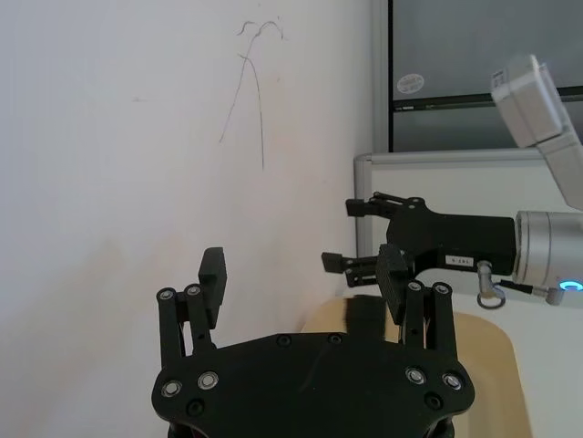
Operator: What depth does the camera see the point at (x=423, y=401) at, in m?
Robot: The camera is 0.103 metres from the point at (x=423, y=401).
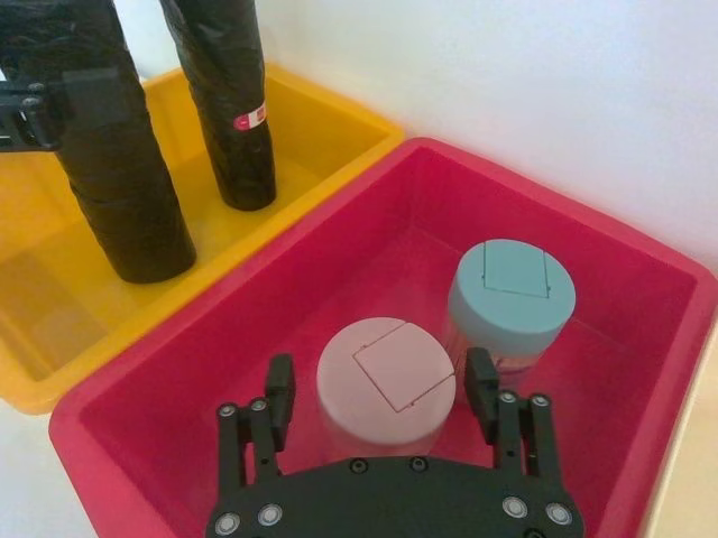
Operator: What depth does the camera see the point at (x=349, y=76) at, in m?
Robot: The camera is 0.303 metres from the point at (x=349, y=76).
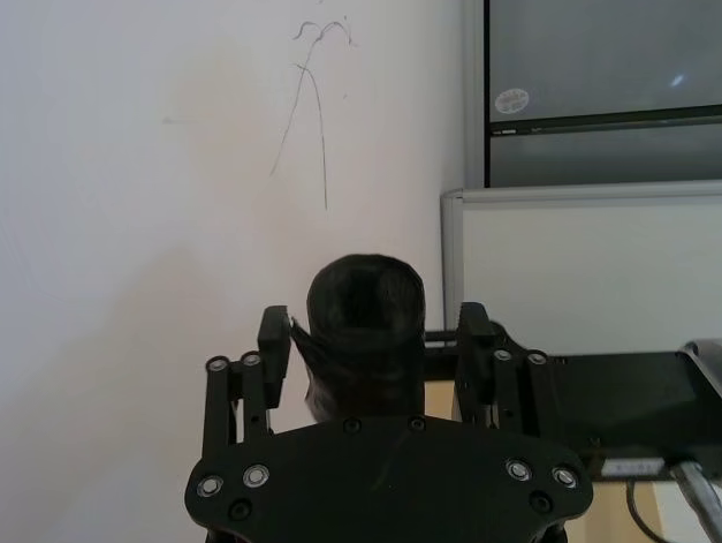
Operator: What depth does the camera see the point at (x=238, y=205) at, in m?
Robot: The camera is 0.255 metres from the point at (x=238, y=205).
